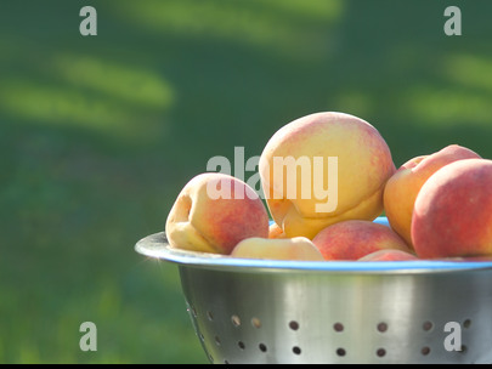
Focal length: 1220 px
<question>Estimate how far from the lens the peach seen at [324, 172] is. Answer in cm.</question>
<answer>66.1 cm</answer>
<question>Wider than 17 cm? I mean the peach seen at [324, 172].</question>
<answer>no</answer>
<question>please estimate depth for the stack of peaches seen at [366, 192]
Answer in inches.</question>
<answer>26.5 in</answer>
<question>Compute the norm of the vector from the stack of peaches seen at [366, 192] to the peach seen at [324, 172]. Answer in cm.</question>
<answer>2.8 cm</answer>
